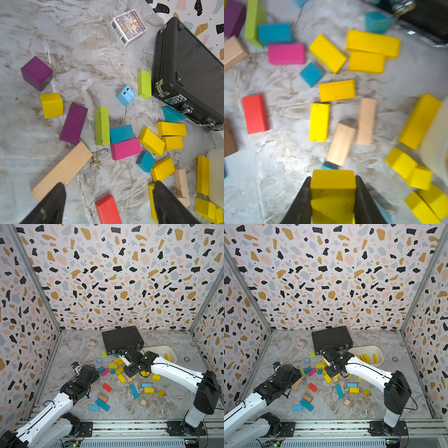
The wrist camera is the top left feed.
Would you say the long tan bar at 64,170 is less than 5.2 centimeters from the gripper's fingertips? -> No.
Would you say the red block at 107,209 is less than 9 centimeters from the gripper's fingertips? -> No.
